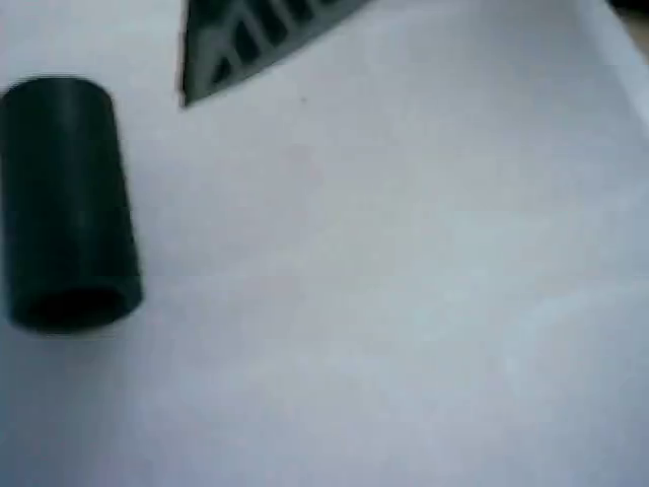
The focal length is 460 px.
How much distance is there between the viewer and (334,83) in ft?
0.480

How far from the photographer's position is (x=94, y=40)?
144 mm

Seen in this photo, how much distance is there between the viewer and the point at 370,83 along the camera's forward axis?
0.479ft

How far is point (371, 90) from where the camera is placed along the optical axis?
14.6cm

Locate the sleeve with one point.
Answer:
(66,203)

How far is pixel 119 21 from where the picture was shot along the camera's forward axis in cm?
14.3

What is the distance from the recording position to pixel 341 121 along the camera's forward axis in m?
0.146

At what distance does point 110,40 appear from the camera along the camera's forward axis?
5.67 inches

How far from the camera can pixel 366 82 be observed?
0.146 m
